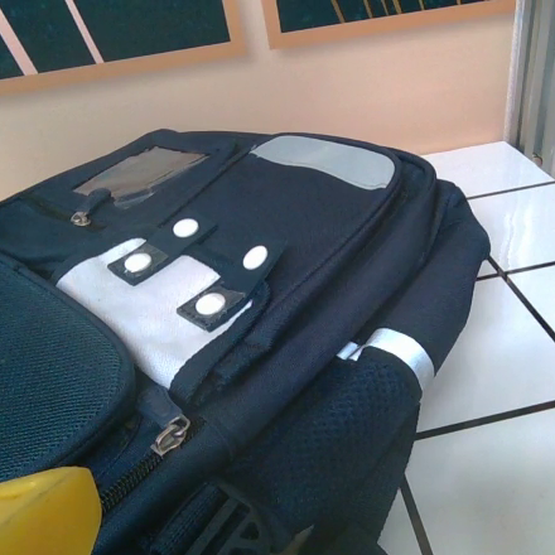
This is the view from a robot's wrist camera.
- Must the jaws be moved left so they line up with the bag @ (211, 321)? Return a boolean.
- true
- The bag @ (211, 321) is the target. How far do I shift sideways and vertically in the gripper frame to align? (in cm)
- left 5.6 centimeters, then down 3.3 centimeters
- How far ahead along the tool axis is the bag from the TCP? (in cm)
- 13.0 centimeters
